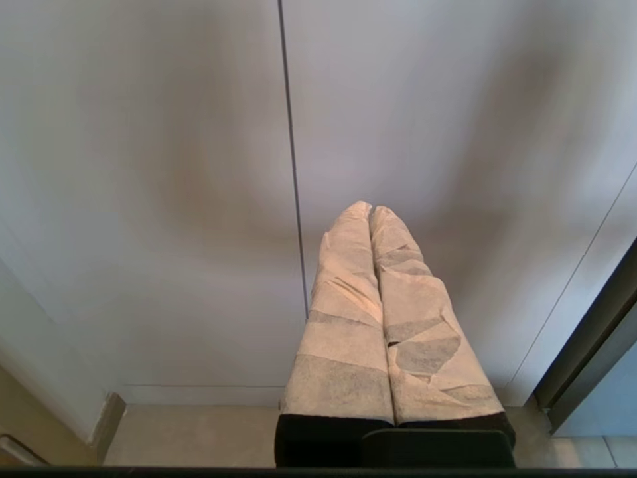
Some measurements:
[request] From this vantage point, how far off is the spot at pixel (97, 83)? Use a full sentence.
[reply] The distance from the camera to the spot at pixel (97, 83) is 46 centimetres.
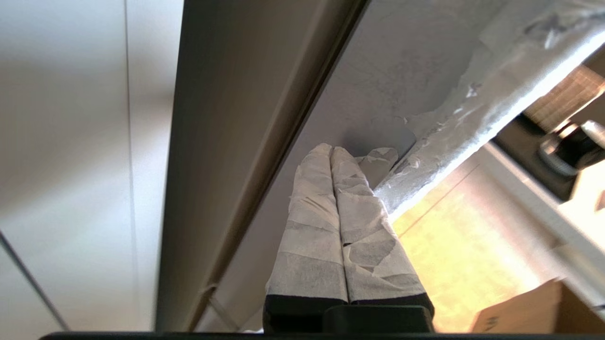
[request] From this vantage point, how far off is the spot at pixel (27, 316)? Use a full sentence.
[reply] The distance from the camera to the spot at pixel (27, 316) is 23 centimetres.
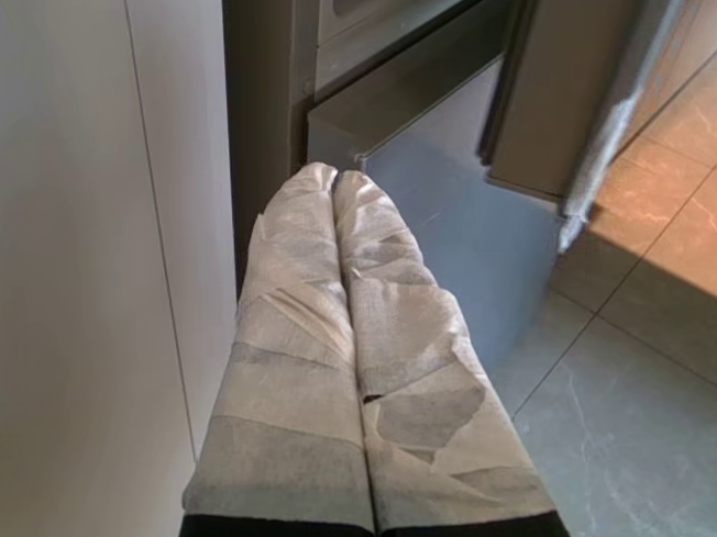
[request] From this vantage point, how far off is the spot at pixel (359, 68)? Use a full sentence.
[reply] The distance from the camera to the spot at pixel (359, 68) is 49 centimetres.
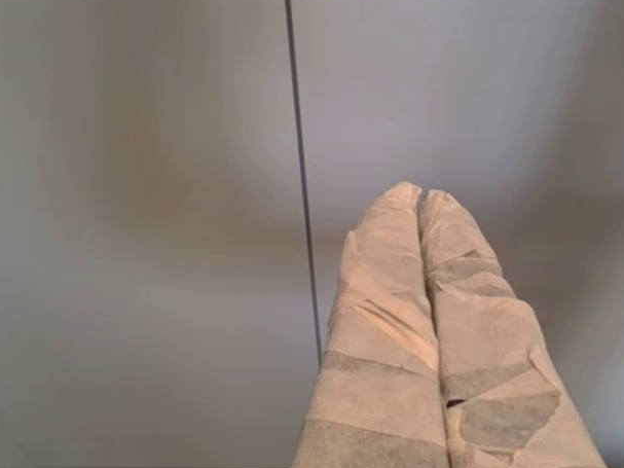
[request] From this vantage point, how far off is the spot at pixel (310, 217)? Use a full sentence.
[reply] The distance from the camera to the spot at pixel (310, 217) is 61 centimetres.
